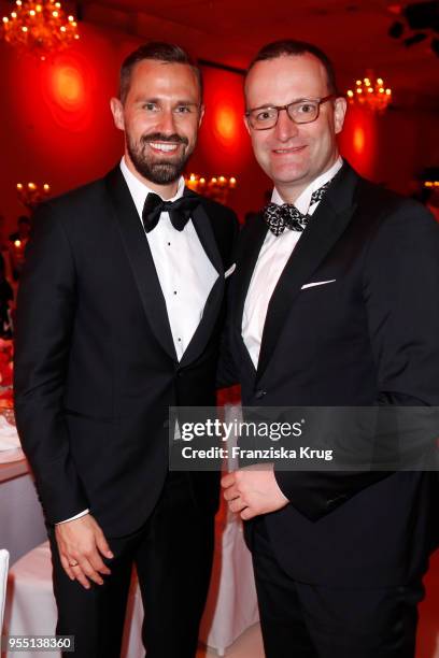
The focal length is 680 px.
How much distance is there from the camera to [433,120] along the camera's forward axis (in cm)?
2042

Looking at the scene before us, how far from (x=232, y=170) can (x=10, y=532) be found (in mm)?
12347

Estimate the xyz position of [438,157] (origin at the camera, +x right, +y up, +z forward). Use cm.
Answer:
(686, 538, 2134)

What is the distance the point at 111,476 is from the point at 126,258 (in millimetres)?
579

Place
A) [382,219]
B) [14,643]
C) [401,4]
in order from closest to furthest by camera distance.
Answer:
1. [382,219]
2. [14,643]
3. [401,4]

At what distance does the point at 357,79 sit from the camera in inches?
595

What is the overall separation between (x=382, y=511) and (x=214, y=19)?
408 inches

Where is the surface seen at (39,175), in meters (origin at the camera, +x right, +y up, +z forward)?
(-2.67, 2.27, 10.08)

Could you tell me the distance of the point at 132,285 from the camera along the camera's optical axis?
1.77 metres

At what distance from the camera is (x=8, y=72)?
9.45 m

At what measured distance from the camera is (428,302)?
1.45 meters

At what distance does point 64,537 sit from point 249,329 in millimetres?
715

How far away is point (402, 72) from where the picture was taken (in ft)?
48.3

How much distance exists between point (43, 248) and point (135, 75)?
0.57 meters

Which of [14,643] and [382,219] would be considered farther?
[14,643]

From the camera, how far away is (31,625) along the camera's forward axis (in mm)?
2193

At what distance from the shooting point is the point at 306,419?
167 centimetres

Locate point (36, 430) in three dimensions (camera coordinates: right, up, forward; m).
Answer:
(-0.45, -0.25, 1.69)

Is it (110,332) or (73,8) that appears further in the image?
(73,8)

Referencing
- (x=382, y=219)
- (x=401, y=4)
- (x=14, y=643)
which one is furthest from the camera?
(x=401, y=4)

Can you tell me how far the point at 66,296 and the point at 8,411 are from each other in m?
1.17

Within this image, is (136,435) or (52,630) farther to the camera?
(52,630)

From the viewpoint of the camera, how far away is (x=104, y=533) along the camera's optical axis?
1.79 meters
